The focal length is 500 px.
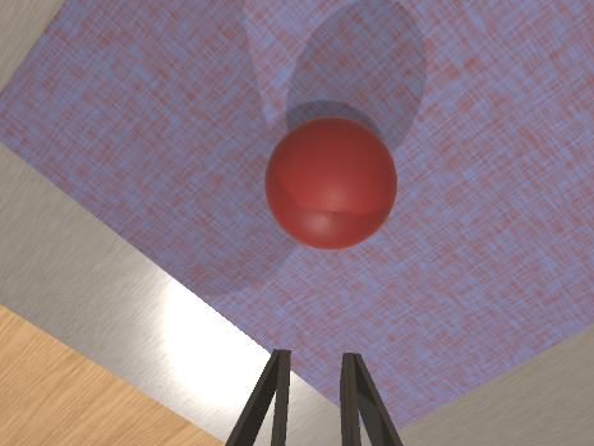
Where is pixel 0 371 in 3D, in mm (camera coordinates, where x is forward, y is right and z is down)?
(1409, -822, 411)

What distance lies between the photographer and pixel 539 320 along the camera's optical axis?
0.277 meters

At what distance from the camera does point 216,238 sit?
26.8cm

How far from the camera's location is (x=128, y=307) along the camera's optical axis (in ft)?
0.988

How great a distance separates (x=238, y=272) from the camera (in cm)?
27.8

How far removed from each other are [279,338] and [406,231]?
10.2 cm

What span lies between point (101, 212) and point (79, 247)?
31 millimetres

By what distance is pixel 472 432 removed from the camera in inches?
13.03

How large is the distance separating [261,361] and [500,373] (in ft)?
0.476

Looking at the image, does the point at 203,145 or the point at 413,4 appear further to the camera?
the point at 203,145

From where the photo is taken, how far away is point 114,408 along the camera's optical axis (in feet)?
4.752

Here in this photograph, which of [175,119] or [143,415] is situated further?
[143,415]

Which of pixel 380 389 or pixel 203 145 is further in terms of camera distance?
pixel 380 389

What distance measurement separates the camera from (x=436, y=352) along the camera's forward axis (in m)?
0.295

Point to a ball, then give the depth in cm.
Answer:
[331,183], 18.7 cm

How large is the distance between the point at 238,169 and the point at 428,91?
0.096 m

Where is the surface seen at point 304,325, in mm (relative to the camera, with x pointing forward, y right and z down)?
(293, 4, 60)

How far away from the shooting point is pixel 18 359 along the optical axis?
138.0 cm
